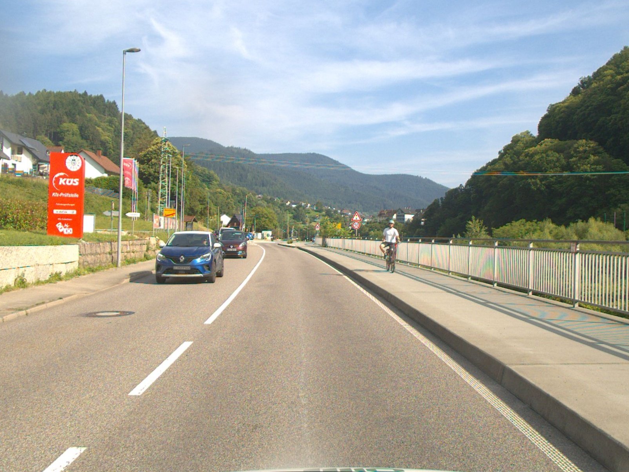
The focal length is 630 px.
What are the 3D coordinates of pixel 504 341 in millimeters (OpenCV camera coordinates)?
(2381, 1263, 7946)

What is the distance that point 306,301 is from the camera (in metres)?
14.4

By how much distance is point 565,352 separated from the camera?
7199mm

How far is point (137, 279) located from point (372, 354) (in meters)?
14.4

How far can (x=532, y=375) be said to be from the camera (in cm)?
600

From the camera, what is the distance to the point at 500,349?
7276 millimetres

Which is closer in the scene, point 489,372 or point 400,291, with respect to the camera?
point 489,372

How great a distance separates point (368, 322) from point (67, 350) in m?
5.08

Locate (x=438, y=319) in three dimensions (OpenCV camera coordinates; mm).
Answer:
(1967, 1266, 10088)

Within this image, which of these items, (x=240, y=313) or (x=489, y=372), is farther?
(x=240, y=313)

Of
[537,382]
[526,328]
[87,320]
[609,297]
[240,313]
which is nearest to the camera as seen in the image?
[537,382]

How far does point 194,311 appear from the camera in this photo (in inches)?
491

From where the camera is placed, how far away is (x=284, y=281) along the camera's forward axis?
20190 millimetres

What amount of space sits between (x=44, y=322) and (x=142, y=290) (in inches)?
241

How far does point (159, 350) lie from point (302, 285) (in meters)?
10.6

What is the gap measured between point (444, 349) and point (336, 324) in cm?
273

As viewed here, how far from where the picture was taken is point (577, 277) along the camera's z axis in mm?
11783

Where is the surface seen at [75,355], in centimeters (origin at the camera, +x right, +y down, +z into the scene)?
(-305, 145, 811)

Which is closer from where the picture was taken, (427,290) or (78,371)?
(78,371)

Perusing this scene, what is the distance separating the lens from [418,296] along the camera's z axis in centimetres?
1374

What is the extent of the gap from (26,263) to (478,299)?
1137cm

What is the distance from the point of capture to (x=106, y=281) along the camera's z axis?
19.2m

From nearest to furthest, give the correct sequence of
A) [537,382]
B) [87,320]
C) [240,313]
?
[537,382] → [87,320] → [240,313]
